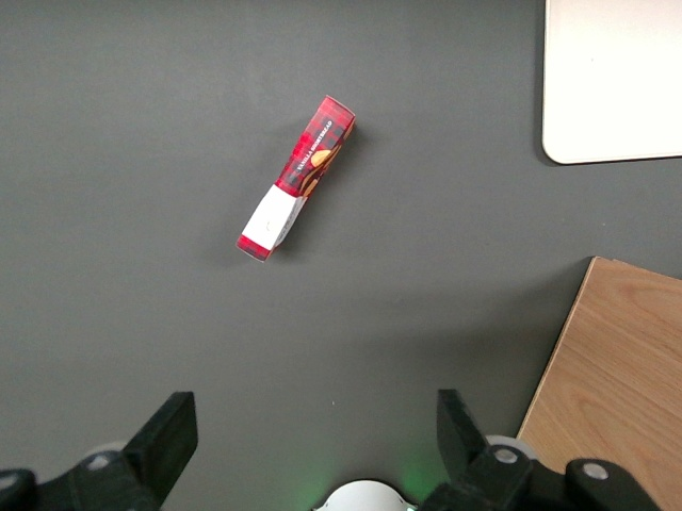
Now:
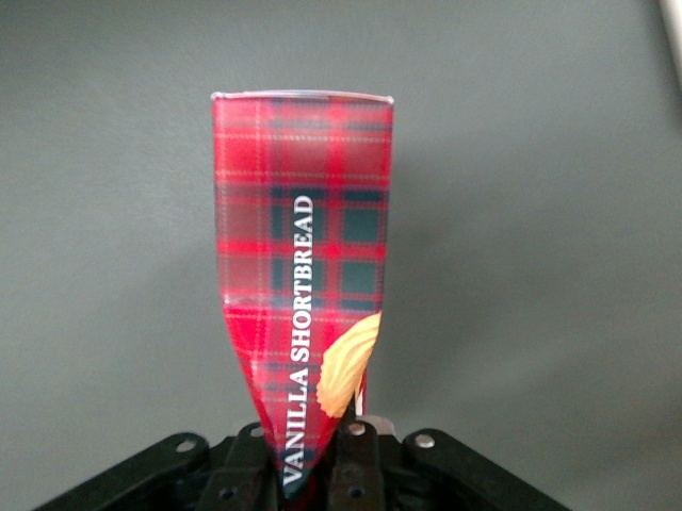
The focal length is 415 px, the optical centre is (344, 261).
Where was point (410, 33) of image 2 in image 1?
[414, 48]
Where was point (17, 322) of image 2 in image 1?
[152, 116]
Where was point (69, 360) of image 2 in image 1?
[169, 148]
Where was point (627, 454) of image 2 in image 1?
[450, 331]
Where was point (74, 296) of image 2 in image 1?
[187, 114]
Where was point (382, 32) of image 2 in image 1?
[399, 42]
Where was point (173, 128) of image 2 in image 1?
[276, 47]
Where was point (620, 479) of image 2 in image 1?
[441, 346]
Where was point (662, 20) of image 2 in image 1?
[540, 94]
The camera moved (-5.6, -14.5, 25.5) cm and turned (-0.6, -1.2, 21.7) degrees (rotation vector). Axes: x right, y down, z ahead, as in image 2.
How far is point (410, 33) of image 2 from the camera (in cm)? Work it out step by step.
In image 1: (414, 48)
Lens distortion: small
Corrected for the turn = (414, 48) rotated by (0.6, 1.2, -21.7) degrees = (338, 30)
Parallax in x = 338 - 410 = -72 px
Pixels from centre = 338 - 344 = -6 px
Depth = (focal length * move right - pixels from centre * move ahead) / parallax = (415 * (-5.6) - (-6) * 25.5) / (-72) = (-2324 - (-153)) / (-72) = -2171 / (-72) = 30.2 cm
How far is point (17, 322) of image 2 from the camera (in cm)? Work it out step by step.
In image 1: (152, 116)
Lens distortion: small
Corrected for the turn = (152, 116) rotated by (0.6, 1.2, -21.7) degrees = (121, 192)
Parallax in y = 192 - 322 = -130 px
Pixels from centre = 192 - 261 = -69 px
Depth = (focal length * move down - pixels from centre * move ahead) / parallax = (415 * (-14.5) - (-69) * 25.5) / (-130) = (-6017.5 - (-1759.5)) / (-130) = -4258 / (-130) = 32.8 cm
